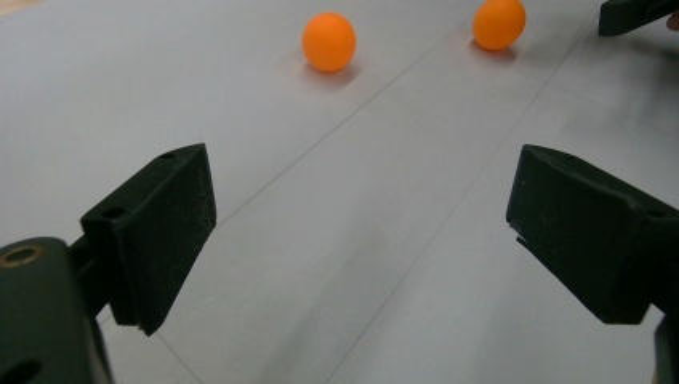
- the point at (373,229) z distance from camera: 19 cm.
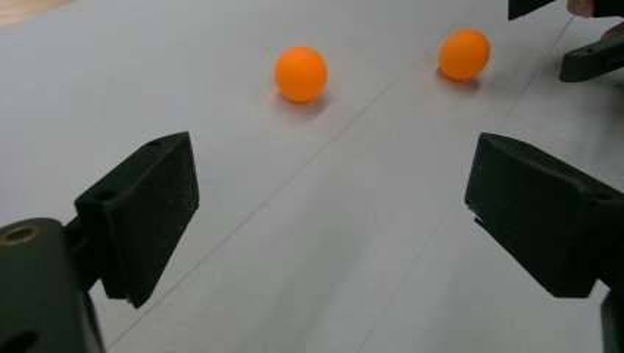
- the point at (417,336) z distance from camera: 16 cm.
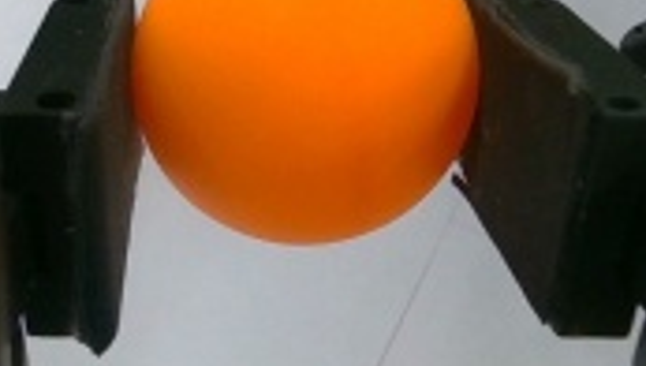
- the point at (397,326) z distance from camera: 32 cm.
